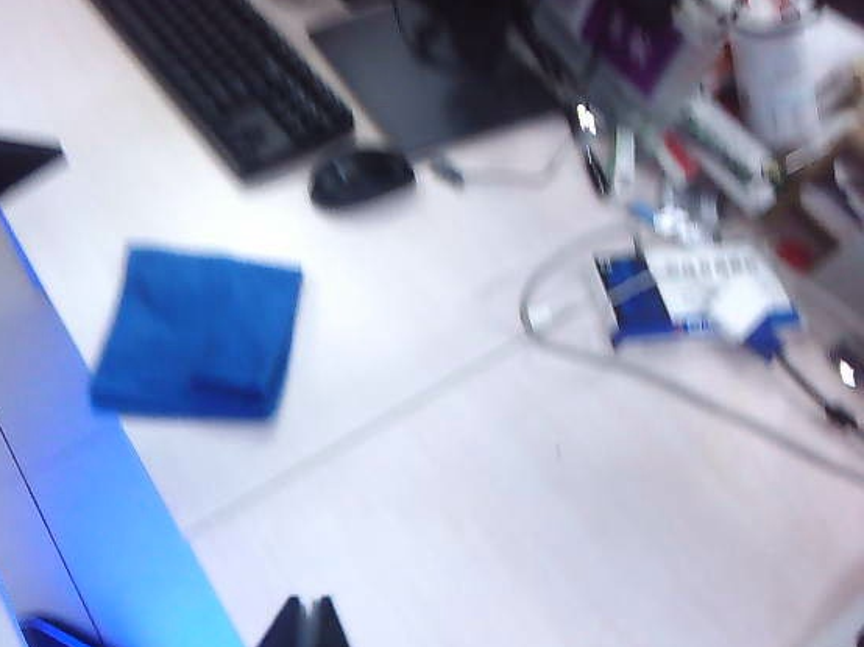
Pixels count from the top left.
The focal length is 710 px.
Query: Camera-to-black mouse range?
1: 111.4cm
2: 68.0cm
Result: 2: 68.0cm
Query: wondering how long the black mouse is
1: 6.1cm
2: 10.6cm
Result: 2: 10.6cm
